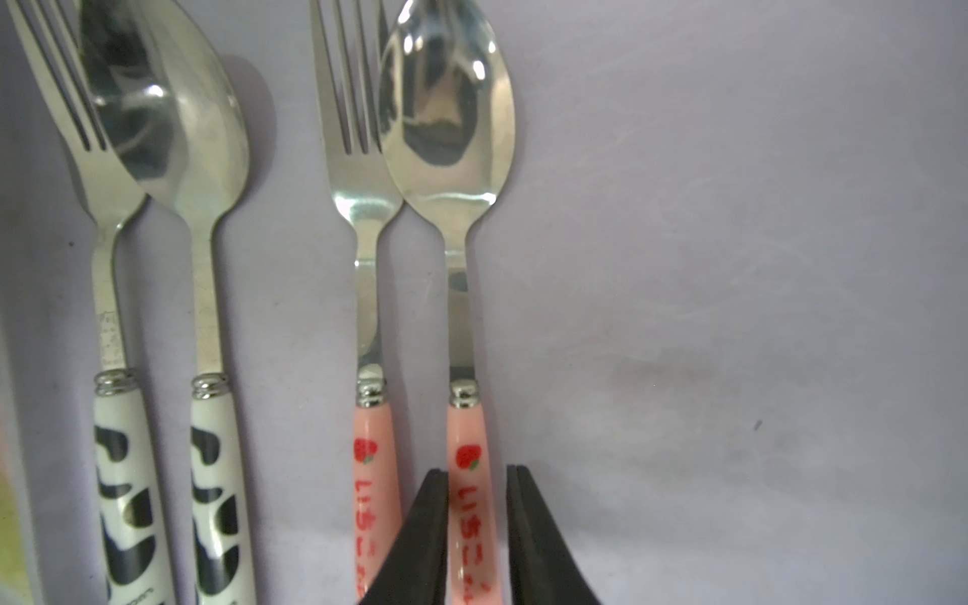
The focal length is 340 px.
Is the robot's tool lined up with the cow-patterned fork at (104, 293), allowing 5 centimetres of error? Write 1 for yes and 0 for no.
0
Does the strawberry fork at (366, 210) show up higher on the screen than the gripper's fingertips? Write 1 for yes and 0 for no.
1.
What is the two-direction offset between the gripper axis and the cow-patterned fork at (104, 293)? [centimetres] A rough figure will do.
11 centimetres left and 4 centimetres up.
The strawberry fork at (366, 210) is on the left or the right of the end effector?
Left.
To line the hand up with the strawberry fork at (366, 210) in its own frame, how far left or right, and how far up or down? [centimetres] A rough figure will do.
3 centimetres left and 6 centimetres up.
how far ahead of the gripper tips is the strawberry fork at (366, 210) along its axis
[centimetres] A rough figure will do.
4 centimetres.
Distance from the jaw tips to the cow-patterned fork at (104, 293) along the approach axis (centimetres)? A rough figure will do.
3 centimetres.
